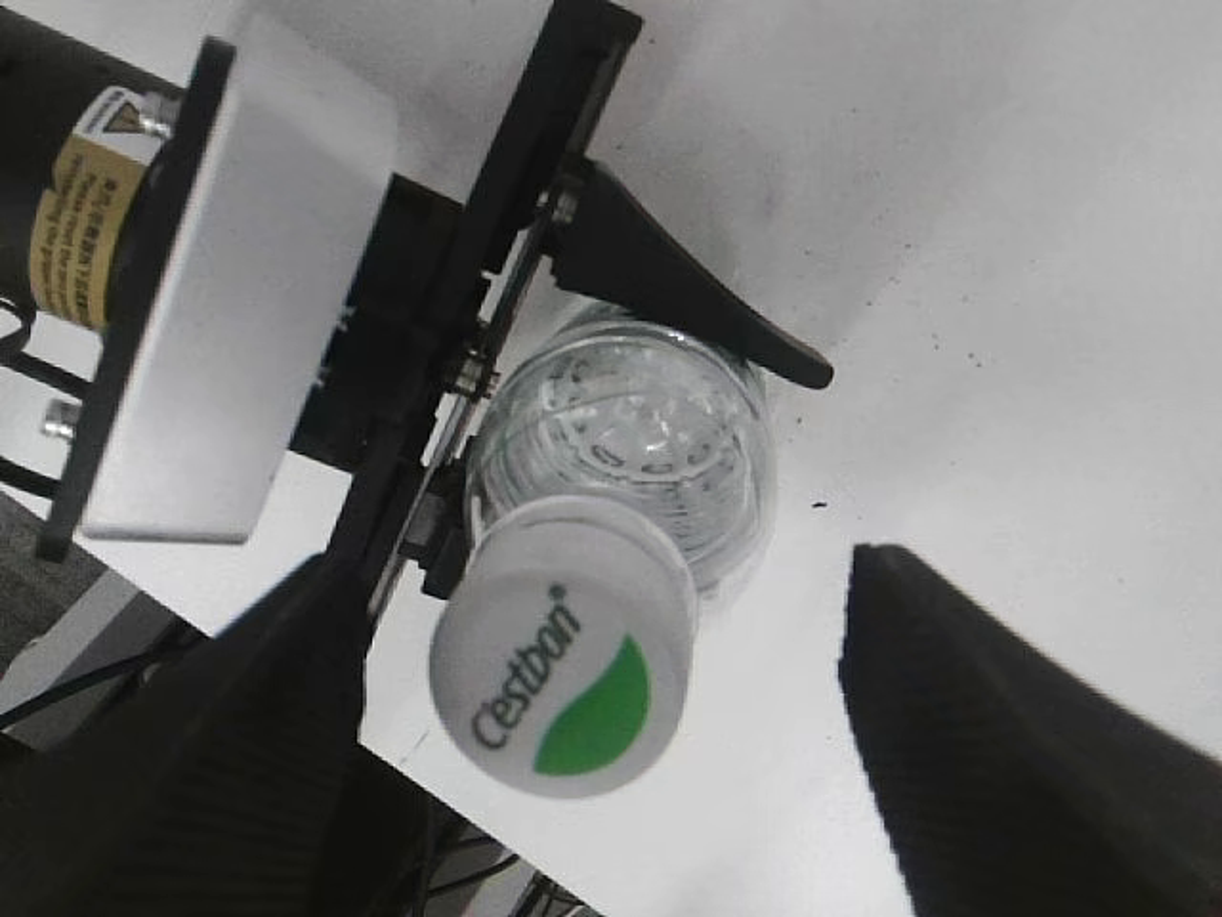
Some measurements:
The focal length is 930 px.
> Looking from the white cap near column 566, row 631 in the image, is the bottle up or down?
up
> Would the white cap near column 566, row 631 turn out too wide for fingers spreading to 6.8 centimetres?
no
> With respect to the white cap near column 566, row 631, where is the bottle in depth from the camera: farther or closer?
farther
